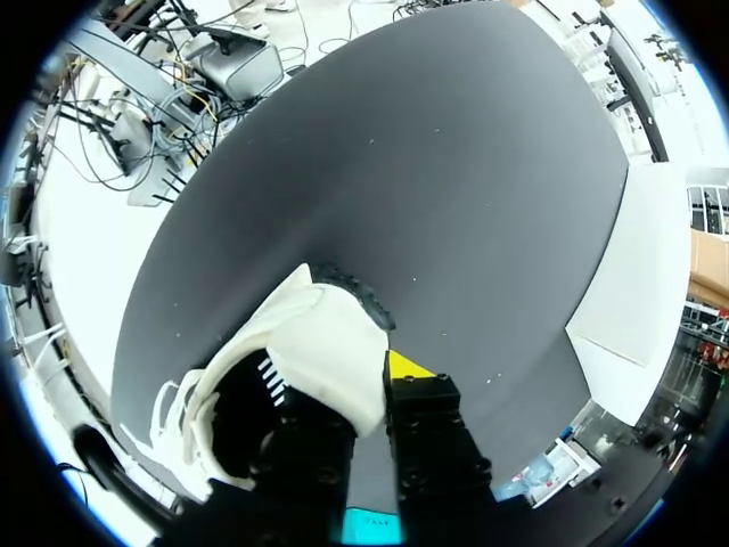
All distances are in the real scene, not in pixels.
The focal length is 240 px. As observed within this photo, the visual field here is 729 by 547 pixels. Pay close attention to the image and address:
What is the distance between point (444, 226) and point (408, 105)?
11.1 centimetres

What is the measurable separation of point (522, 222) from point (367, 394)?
0.210 metres

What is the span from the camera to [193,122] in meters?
0.613

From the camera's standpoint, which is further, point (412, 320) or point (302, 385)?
point (412, 320)

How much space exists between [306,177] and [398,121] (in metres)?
0.089

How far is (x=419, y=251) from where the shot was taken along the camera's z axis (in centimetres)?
18.9

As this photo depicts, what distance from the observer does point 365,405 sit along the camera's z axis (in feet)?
0.257

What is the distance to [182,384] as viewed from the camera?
6.46 inches

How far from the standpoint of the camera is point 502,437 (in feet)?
0.795

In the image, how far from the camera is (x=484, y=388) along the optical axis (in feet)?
0.718

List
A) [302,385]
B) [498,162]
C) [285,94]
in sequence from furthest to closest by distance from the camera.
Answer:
[498,162], [285,94], [302,385]

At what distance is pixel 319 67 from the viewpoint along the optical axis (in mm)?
157

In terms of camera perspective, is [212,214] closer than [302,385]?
No

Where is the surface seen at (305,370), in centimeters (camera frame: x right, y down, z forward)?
(-2.3, 3.6, 7.7)

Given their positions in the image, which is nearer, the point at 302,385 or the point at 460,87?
the point at 302,385

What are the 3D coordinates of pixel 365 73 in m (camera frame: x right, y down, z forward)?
(-0.004, -0.174, 0.162)

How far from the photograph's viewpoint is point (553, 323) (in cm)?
22.1

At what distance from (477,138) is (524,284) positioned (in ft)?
0.490

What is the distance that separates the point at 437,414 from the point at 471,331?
15.2 cm

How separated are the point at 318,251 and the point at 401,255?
6.4 cm

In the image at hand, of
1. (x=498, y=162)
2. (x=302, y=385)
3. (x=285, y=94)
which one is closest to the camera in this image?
(x=302, y=385)

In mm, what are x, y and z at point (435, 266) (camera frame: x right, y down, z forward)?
(54, -2, 192)

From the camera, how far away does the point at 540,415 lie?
24.9 cm
